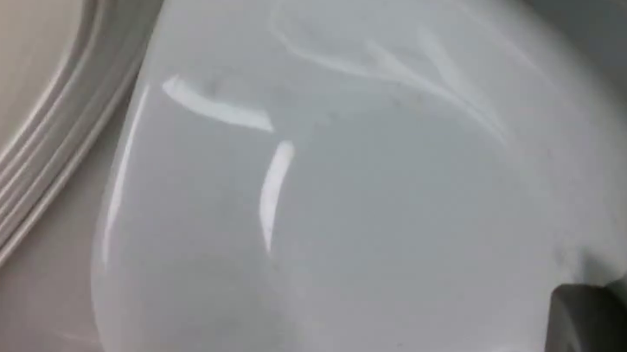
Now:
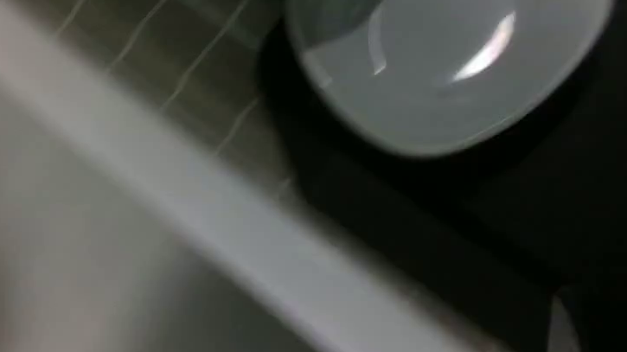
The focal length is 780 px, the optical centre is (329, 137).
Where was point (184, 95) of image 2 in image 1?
out of view
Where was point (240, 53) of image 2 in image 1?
out of view
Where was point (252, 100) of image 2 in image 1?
out of view
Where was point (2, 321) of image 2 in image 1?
out of view
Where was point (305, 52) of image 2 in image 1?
out of view
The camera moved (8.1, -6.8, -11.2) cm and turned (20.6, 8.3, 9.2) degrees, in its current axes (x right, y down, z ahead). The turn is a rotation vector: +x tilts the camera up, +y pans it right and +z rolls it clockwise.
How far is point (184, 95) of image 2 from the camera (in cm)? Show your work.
In image 1: out of view, so can't triangulate
Depth by eye ≈ 37.9 cm
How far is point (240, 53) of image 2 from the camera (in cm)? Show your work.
In image 1: out of view, so can't triangulate
Depth by eye ≈ 37.6 cm
